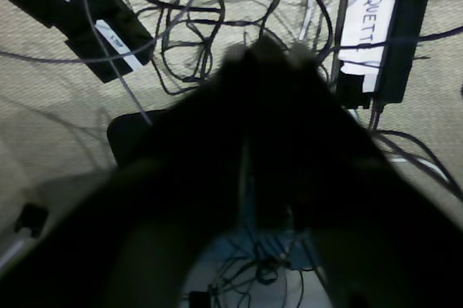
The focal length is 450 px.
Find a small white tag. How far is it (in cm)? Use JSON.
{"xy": [105, 30], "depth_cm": 63.8}
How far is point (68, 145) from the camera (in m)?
0.85
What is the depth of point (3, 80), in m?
0.77
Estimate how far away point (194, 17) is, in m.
0.68
